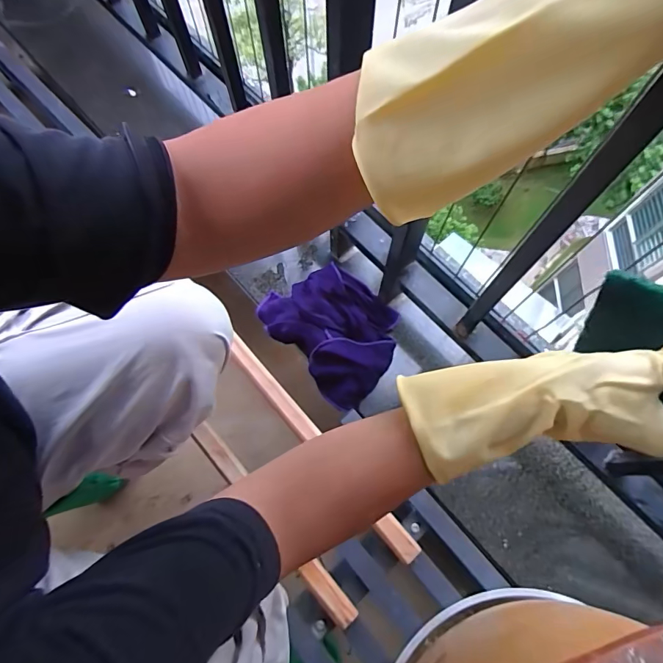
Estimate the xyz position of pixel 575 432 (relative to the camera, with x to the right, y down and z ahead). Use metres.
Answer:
(0.177, 0.073, 0.304)

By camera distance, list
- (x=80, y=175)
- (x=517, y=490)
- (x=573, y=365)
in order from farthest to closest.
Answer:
(x=517, y=490), (x=573, y=365), (x=80, y=175)

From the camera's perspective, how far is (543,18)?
0.166m

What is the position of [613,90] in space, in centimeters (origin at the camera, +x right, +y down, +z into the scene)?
(11.7, -10.0, 17.3)

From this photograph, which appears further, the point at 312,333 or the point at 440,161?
the point at 312,333

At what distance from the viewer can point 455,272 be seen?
2.217 feet

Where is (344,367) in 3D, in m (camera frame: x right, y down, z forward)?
(0.019, 0.052, 0.607)

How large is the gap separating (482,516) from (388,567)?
0.493ft

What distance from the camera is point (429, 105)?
0.191 metres

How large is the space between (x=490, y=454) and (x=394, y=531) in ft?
0.901

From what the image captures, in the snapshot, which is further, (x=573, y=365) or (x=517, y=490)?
(x=517, y=490)

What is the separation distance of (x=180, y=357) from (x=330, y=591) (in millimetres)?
342

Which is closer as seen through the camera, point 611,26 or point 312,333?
point 611,26

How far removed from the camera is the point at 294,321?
639 mm

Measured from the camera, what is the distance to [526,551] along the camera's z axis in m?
0.569

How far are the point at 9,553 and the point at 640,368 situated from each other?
0.428 metres

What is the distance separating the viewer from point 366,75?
0.208m

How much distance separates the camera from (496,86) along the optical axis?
0.588 ft

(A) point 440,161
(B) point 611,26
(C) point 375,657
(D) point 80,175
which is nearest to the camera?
(B) point 611,26

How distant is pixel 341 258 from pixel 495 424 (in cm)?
45.8

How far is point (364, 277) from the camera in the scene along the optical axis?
0.714 metres

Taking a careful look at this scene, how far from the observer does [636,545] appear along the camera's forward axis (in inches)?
22.16

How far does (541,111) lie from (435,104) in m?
0.046
